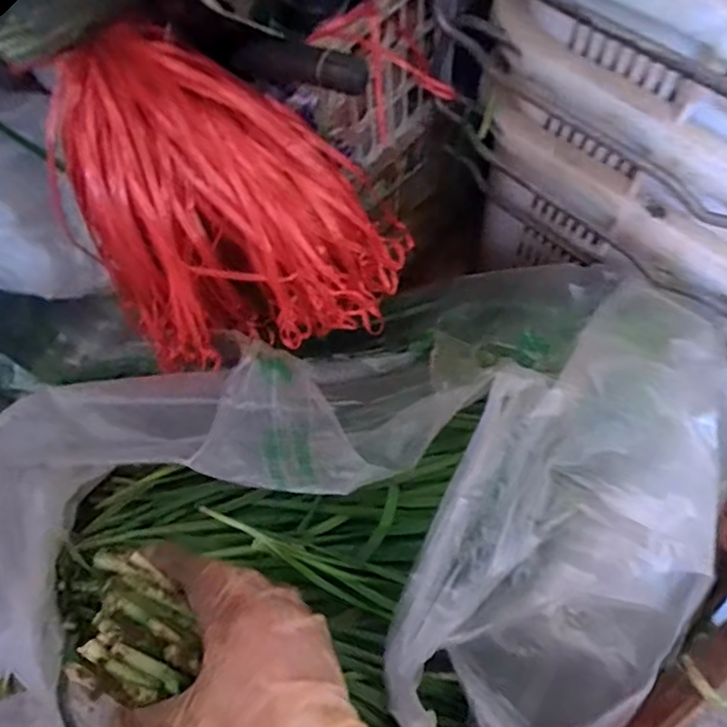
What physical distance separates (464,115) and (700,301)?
0.24 m

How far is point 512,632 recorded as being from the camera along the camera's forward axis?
39.8cm

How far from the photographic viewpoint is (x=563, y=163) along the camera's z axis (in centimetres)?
49.1

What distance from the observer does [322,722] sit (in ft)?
0.82

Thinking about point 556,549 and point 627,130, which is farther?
point 627,130

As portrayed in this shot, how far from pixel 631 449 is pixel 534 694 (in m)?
0.20

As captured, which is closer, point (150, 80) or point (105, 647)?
point (105, 647)

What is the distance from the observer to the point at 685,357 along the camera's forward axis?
377 mm

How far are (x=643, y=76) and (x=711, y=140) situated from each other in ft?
0.20

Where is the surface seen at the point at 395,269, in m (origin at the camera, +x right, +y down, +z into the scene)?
(0.025, -0.074, 0.482)

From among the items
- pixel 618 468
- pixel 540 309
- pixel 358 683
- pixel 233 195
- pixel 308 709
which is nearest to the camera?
pixel 308 709

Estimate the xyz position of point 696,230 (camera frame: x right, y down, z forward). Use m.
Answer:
(0.247, -0.099, 0.455)

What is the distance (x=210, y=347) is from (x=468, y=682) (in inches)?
11.92

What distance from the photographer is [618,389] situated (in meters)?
0.34

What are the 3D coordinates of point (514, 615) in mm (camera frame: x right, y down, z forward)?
(86, 143, 347)

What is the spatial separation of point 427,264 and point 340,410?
454mm

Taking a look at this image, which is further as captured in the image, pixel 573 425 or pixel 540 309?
pixel 540 309

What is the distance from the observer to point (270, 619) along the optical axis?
0.895 ft

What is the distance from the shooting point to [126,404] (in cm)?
42.1

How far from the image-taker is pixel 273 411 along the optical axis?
429 millimetres

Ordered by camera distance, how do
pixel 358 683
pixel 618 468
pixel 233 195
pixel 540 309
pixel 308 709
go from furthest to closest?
pixel 540 309 → pixel 233 195 → pixel 358 683 → pixel 618 468 → pixel 308 709

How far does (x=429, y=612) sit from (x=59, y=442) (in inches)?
10.10

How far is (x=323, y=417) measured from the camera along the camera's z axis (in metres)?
0.44
